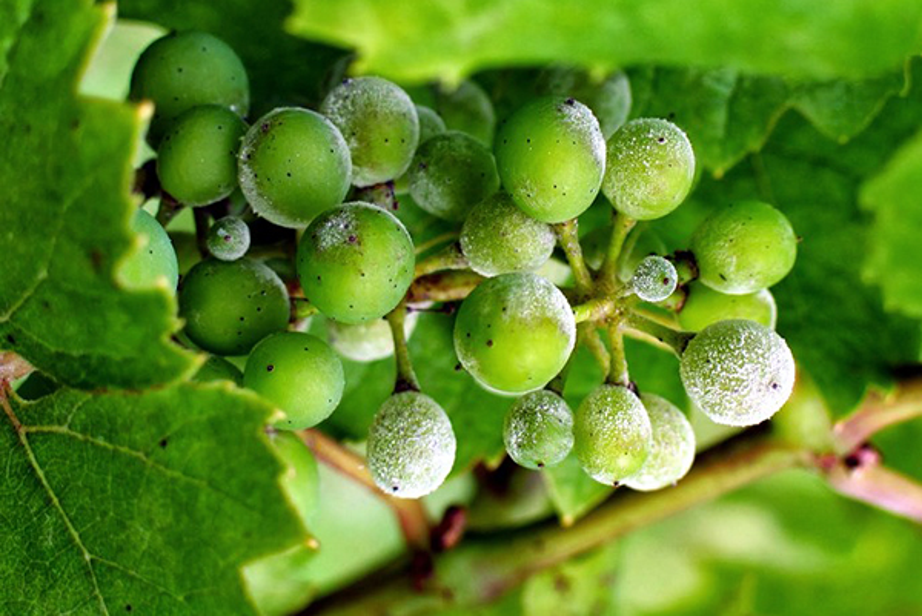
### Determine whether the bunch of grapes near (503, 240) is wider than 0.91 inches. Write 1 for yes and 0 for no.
1

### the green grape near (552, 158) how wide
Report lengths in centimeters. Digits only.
1.3

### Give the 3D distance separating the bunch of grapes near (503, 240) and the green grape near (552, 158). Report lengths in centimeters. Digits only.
1.1

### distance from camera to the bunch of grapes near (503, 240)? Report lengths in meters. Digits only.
0.176

